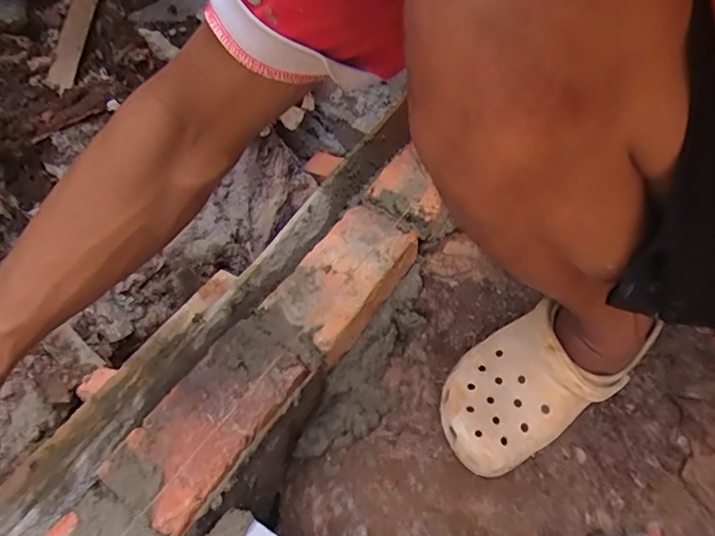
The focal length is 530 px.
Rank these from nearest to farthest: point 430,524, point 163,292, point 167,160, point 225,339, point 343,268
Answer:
point 167,160, point 430,524, point 225,339, point 343,268, point 163,292

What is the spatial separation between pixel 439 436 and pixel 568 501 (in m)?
0.130

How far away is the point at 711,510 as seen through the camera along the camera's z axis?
47.7 centimetres

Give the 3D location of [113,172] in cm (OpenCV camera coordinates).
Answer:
(-15.7, -6.1, 34.1)

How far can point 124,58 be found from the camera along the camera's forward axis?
72.5 centimetres

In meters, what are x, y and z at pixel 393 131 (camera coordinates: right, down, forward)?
(0.050, -0.188, 0.740)

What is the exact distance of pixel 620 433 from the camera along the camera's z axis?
51.4 cm

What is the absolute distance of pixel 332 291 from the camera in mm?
586

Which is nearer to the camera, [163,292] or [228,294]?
[228,294]

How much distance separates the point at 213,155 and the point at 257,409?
250 mm

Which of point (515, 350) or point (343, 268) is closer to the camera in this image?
point (515, 350)

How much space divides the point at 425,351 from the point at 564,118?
0.432 m

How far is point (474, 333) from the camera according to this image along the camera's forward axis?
592 mm

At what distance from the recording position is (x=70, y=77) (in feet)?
2.366

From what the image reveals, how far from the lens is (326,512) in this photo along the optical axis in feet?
1.695

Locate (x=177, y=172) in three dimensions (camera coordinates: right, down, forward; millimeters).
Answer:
(-123, -65, 363)

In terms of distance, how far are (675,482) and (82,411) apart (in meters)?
0.567

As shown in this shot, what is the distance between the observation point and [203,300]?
23.12 inches

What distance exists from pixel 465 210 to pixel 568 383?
0.293 meters

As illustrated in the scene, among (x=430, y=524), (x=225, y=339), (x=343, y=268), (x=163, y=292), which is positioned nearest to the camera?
(x=430, y=524)

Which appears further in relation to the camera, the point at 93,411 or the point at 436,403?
the point at 436,403

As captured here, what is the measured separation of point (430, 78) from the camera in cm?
20.8

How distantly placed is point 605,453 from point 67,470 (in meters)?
0.503
